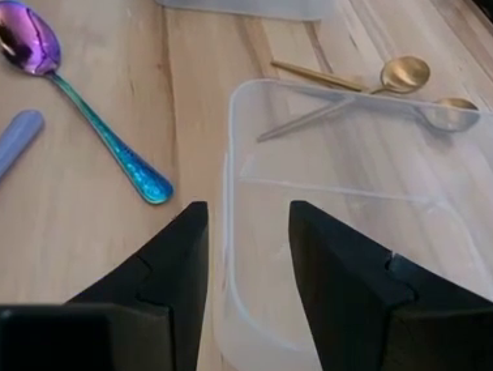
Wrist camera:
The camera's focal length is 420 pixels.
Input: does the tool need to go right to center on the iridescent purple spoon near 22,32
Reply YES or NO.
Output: NO
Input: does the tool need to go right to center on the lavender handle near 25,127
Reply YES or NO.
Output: NO
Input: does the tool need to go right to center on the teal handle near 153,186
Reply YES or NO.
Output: NO
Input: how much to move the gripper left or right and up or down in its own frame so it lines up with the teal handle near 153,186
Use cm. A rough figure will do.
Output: Aligning the claw with the teal handle near 153,186 in the tool frame takes 5 cm to the left and 6 cm down.
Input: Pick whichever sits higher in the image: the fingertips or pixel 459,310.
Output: The fingertips are higher in the image.
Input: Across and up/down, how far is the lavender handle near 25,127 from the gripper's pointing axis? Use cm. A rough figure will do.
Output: The gripper should go 13 cm to the left and 3 cm down.
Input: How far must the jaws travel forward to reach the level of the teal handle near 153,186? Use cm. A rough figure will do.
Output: Approximately 14 cm.
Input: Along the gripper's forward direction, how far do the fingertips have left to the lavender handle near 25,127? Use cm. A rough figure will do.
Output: About 17 cm along the axis.
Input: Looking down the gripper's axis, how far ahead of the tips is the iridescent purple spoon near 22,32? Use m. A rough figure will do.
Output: The iridescent purple spoon near 22,32: 0.22 m.
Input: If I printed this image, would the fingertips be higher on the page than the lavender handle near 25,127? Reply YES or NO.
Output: NO.
